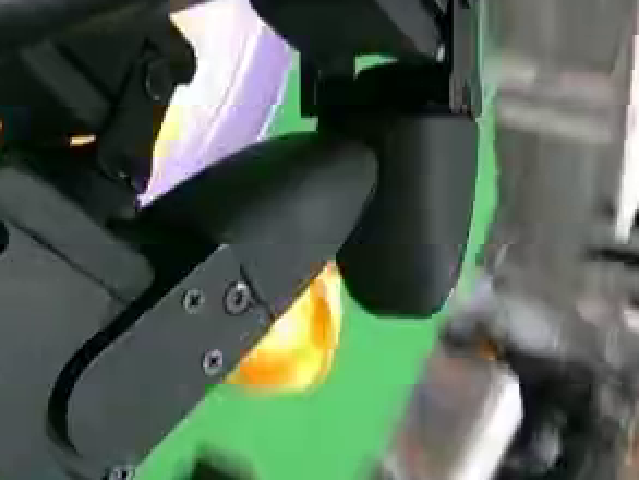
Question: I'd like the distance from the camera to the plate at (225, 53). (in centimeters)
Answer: 39.4

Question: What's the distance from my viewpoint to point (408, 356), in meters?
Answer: 0.758

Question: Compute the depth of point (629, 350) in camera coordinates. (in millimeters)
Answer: 2915

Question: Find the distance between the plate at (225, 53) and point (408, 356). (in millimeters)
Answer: 427

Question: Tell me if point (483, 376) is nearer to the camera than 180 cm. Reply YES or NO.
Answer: NO.

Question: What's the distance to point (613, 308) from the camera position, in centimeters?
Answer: 282.6

